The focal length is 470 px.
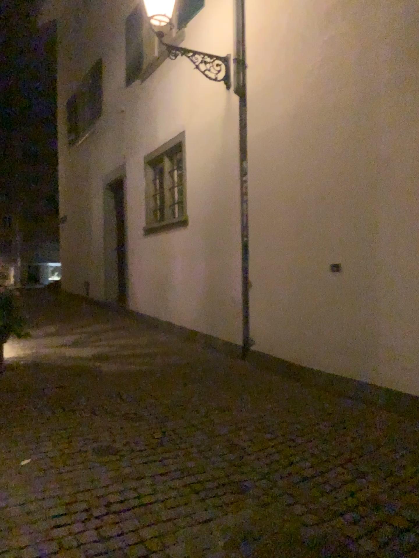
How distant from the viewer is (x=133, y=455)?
320cm

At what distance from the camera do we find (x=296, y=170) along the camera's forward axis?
16.2ft

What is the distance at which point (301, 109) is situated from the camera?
16.0 feet

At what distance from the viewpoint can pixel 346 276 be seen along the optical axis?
4395mm

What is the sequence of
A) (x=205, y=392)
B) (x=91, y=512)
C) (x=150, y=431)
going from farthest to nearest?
(x=205, y=392) > (x=150, y=431) > (x=91, y=512)

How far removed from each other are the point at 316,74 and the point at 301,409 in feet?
10.6

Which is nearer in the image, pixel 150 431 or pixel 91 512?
pixel 91 512

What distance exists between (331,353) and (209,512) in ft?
7.94

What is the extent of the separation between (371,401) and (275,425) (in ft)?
3.10

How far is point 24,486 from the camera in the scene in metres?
2.74

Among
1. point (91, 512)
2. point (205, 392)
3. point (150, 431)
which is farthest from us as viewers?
point (205, 392)

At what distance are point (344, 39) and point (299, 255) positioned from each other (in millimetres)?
2094

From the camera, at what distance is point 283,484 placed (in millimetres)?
2869

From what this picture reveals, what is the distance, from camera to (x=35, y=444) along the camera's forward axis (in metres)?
3.33

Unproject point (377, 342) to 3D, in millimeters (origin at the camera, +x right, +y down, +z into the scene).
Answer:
(1483, 609, 4113)

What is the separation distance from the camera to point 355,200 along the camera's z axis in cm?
429

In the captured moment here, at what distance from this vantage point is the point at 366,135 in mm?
4164

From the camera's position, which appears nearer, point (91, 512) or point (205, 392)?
point (91, 512)

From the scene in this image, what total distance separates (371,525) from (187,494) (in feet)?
3.30

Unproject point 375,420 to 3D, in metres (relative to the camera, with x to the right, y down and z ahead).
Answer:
(1.31, 1.17, 3.69)

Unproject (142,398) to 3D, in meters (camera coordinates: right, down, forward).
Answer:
(-0.63, 1.19, 4.41)

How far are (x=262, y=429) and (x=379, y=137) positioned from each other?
8.69ft
